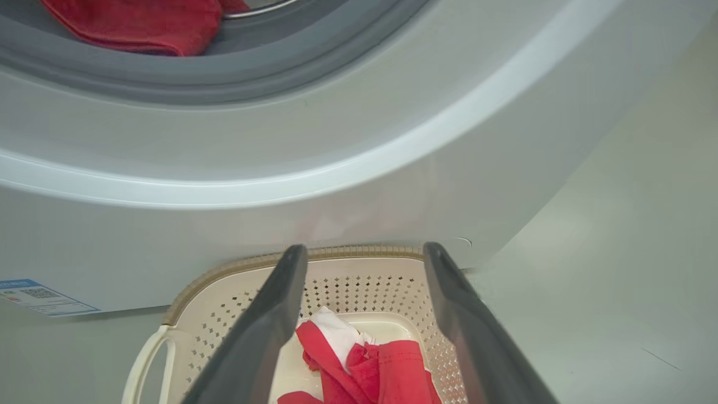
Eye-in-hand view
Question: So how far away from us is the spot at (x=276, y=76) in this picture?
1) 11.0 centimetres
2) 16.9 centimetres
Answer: 2

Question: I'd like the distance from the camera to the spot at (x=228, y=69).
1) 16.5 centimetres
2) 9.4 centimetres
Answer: 1

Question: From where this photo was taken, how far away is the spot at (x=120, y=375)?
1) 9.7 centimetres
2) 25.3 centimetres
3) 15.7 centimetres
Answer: 2

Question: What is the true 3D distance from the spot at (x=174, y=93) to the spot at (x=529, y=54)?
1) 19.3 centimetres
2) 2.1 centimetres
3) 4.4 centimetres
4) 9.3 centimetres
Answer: 1

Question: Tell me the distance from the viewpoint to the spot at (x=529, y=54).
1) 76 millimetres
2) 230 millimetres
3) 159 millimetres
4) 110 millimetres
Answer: 3

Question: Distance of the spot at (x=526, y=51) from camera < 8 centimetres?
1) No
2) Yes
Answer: 1

